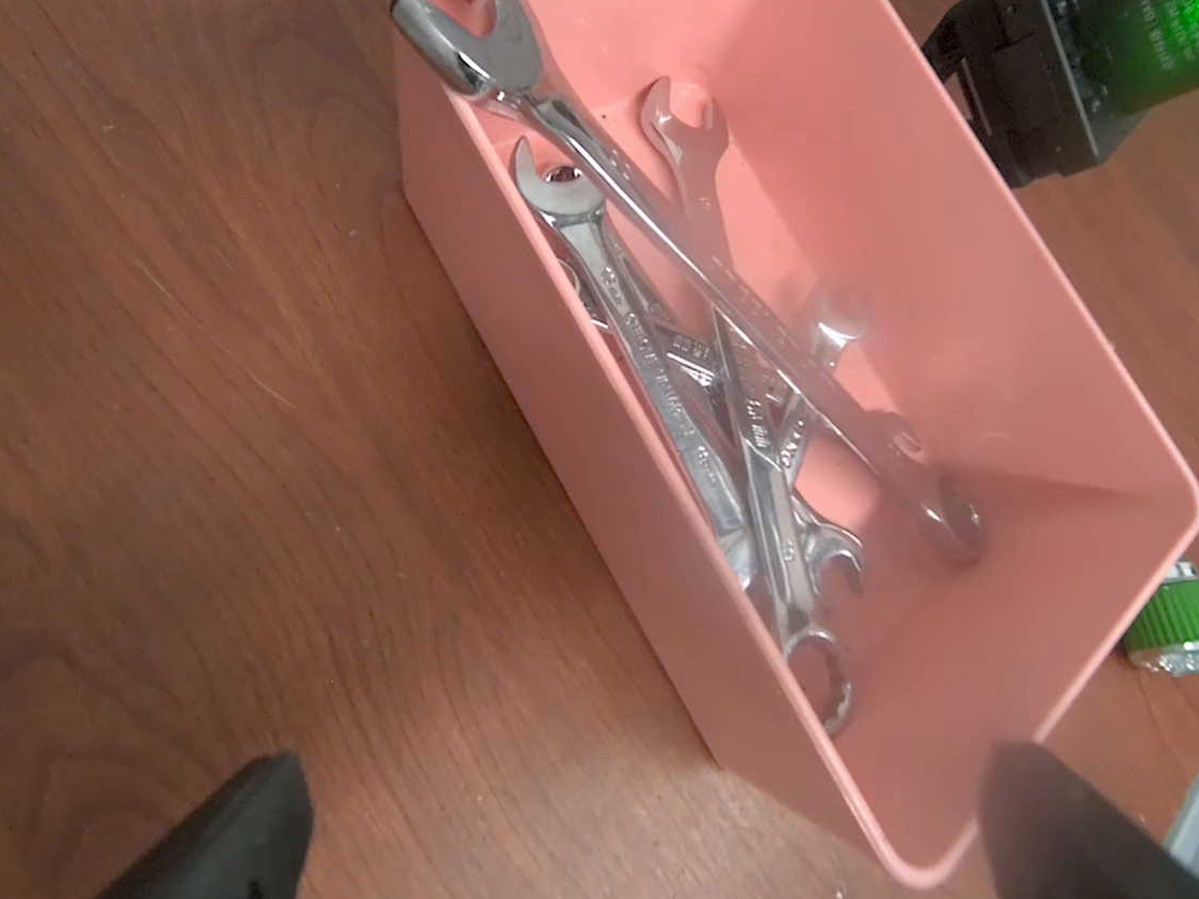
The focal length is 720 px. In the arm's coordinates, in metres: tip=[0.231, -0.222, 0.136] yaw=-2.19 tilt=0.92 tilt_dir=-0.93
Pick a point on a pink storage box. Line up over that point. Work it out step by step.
Pink storage box: pixel (920, 146)
Where the gripper would land: (493, 715)
Error right in the image ≈ 0.119 m
Error up in the image ≈ 0.164 m
Image right, in the arm's axes = (cos(yaw), sin(yaw)) = (cos(-2.19), sin(-2.19)) = (-0.580, -0.814)
Image up, in the arm's axes = (-sin(yaw), cos(yaw)) = (0.814, -0.580)
Move = error right * image right + error up * image up = 0.119 * (-0.580, -0.814) + 0.164 * (0.814, -0.580) = (0.064, -0.192) m
New position = tip + move = (0.231, -0.222) + (0.064, -0.192) = (0.295, -0.414) m
Distance to move = sqrt(0.064^2 + (-0.192)^2) = 0.202 m
Lined up before moving (within 0.02 m)? 0.202 >= 0.02, so no
